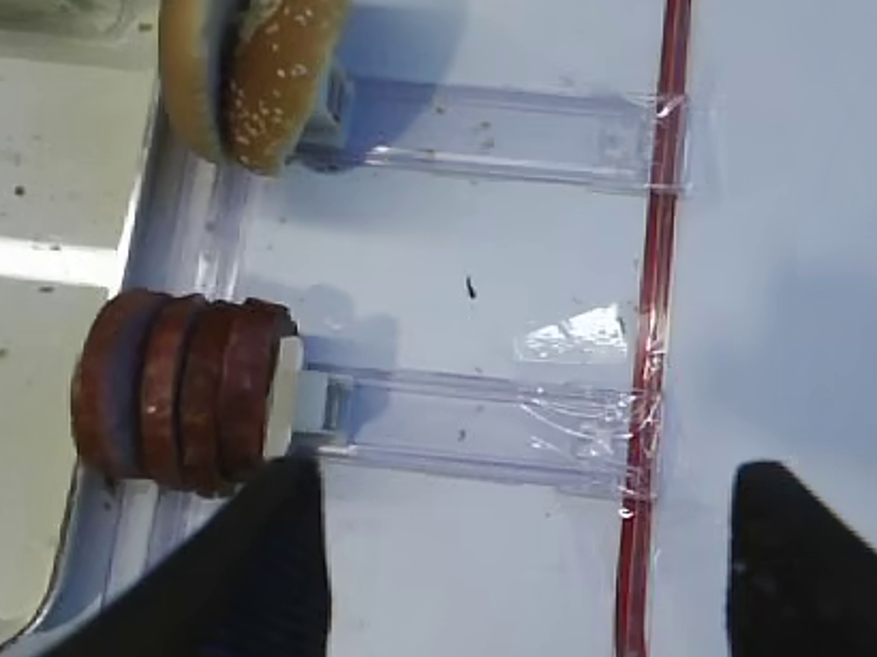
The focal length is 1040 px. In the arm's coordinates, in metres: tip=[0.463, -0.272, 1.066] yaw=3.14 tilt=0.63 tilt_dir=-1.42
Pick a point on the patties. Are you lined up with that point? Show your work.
Patties: pixel (185, 392)
Spot straight below the gripper: (601, 523)
Gap right in the image ≈ -0.128 m
Gap up in the image ≈ 0.040 m
Image right, in the arm's axes = (cos(yaw), sin(yaw)) = (cos(3.14), sin(3.14)) = (-1.000, 0.002)
Image up, in the arm's axes = (-sin(yaw), cos(yaw)) = (-0.002, -1.000)
Move = gap right × image right + gap up × image up = -0.128 × (-1.000, 0.002) + 0.040 × (-0.002, -1.000) = (0.128, -0.040) m
New position = tip + move = (0.463, -0.272) + (0.128, -0.040) = (0.591, -0.312) m
Distance to move = √(0.128² + (-0.040)²) = 0.134 m
Lined up (within 0.02 m)? 0.134 ≥ 0.02, so no
